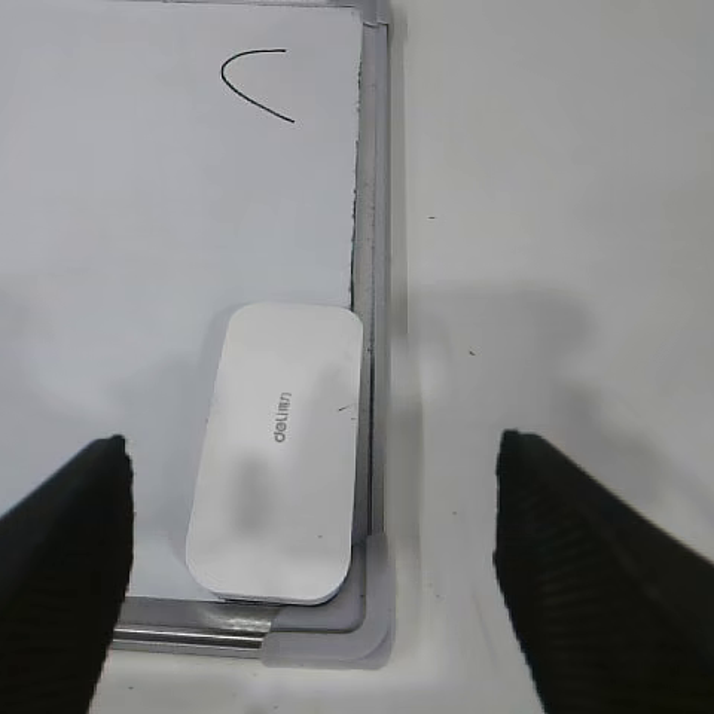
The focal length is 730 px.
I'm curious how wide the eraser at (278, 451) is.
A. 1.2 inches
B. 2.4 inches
B

